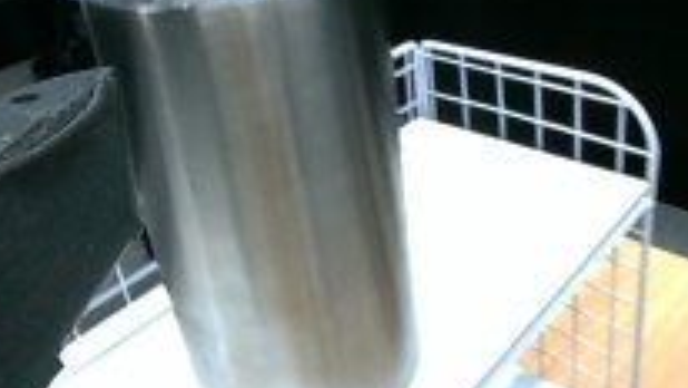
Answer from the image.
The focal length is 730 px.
What's the depth to the surface at (295, 209)? Reply in plain English.
Maybe 21.5 centimetres.
What's the depth to the steel cup seen at (265, 212)? Reply in plain English.
Maybe 21.4 centimetres.
What's the depth to the surface at (268, 168)? Reply in plain English.
Maybe 20.7 centimetres.
What's the depth to the surface at (385, 31)? Reply in plain English.
Maybe 22.0 centimetres.
What's the depth to the surface at (599, 178)? Reply in plain English.
Maybe 37.5 centimetres.
What's the depth to the surface at (202, 285)? Reply in plain English.
Maybe 23.5 centimetres.
Tell me: the surface at (308, 158) or the surface at (35, 51), which is nearer the camera? Reply in plain English.
The closer one is the surface at (308, 158).
Tell me the distance between the surface at (202, 285) and the steel cup seen at (265, 212). Reply in plain English.
approx 3.7 centimetres
